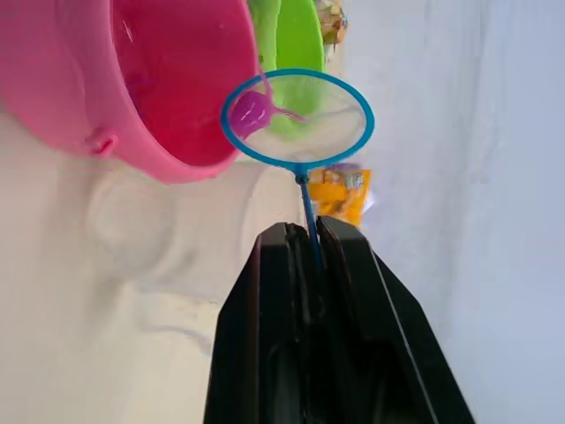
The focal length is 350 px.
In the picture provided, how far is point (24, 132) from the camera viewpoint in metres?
0.161

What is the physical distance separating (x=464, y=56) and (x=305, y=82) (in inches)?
24.94

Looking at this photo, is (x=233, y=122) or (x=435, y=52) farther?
(x=435, y=52)

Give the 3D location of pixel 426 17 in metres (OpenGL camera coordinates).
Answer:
(0.285, 0.379, -0.672)

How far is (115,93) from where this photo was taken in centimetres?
11.8

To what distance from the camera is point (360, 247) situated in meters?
0.071

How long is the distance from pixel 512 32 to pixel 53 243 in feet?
2.569

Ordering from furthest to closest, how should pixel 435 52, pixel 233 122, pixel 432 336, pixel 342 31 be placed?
pixel 435 52 → pixel 342 31 → pixel 233 122 → pixel 432 336

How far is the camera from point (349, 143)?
170 millimetres

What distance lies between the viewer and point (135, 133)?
5.05 inches

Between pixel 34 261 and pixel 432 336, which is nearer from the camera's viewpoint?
pixel 432 336

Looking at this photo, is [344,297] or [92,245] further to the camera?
[92,245]

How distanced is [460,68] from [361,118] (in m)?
0.627

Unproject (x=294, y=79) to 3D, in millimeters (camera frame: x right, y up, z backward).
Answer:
(6, 69, -183)

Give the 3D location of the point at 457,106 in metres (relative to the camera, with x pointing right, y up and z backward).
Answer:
(0.354, 0.207, -0.690)

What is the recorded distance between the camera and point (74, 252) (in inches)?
7.81

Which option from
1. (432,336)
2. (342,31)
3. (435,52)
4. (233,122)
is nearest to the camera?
(432,336)

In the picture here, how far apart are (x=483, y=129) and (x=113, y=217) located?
0.709m

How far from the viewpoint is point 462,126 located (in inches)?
27.41

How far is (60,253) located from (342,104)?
175 millimetres

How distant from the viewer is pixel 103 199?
21.1 cm

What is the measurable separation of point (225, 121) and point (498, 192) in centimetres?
71.4

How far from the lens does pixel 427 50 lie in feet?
2.252
